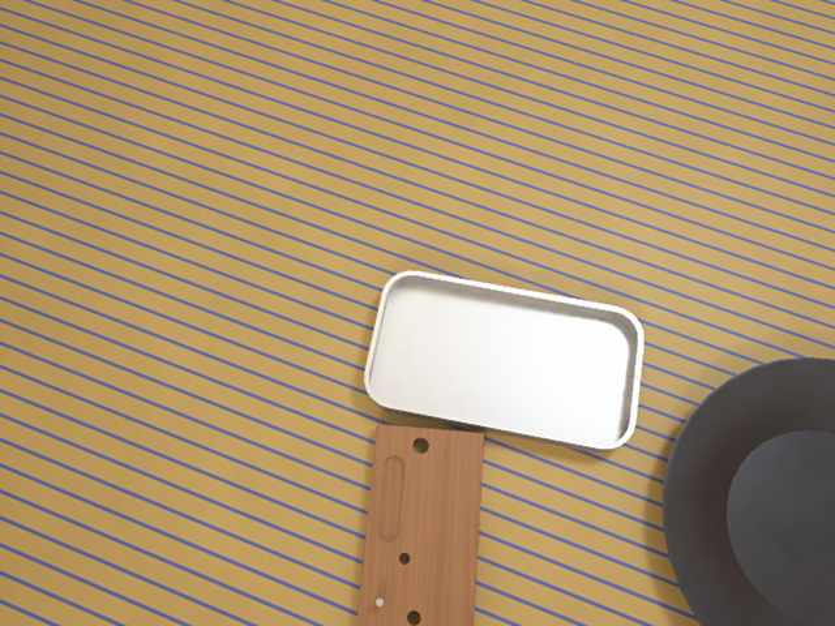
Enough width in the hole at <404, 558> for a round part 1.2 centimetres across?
no
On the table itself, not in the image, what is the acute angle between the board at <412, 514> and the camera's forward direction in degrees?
about 5 degrees
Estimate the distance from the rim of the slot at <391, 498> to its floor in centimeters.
about 0.3 centimetres
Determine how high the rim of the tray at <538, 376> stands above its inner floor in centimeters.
about 1.5 centimetres
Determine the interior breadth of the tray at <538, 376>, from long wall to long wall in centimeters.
about 8.5 centimetres
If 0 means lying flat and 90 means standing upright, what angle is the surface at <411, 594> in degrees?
about 0 degrees
